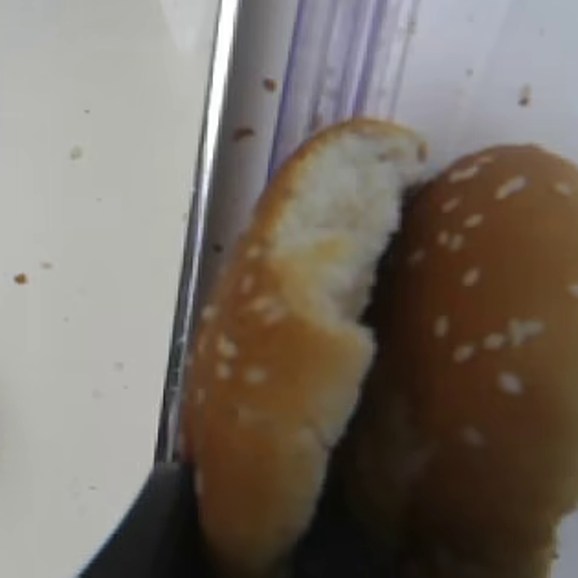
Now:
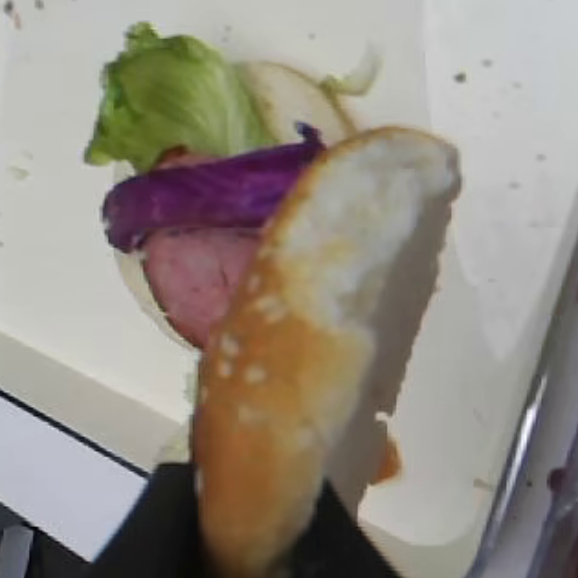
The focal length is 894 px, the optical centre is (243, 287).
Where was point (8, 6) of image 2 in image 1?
out of view
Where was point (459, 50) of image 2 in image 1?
[12, 247]
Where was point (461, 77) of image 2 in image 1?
[21, 279]
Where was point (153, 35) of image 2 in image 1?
out of view
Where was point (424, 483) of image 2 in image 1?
out of view
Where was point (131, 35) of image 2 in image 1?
out of view
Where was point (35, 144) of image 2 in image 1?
out of view
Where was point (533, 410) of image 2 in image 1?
out of view
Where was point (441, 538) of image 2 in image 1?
out of view
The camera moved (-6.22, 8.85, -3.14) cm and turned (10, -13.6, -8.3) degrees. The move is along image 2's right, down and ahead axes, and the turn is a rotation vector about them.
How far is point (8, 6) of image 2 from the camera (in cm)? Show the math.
Same point in image 1: out of view, so can't triangulate
Depth ≈ 33.6 cm
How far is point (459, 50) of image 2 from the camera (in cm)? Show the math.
Same point in image 1: (12, 247)
Lens distortion: small
Without the rotation = (12, 247) rotated by (-10, 13.6, 8.3) degrees = (225, 386)
Disparity in y = 386 - 50 = 336 px
Pixels from centre = 386 - 287 = 99 px
Depth = (focal length * move down - pixels from centre * move ahead) / disparity = (894 * 8.85 - 99 * (-3.14)) / 336 = (7911.9 - (-310.86)) / 336 = 8222.76 / 336 = 24.5 cm
